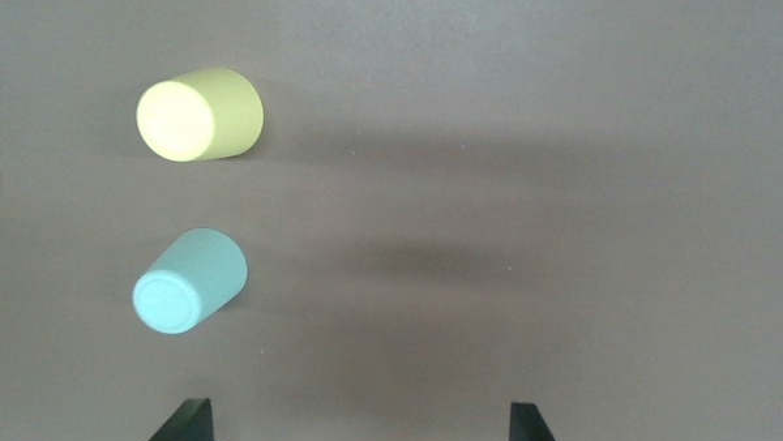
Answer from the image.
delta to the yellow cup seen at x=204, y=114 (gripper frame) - Left: 12 cm, up: 12 cm and forward: 20 cm
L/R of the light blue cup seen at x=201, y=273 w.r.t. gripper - Left
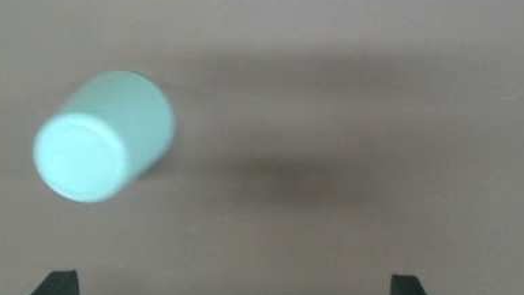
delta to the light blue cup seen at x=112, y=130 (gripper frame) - Left: 8 cm, up: 2 cm and forward: 15 cm
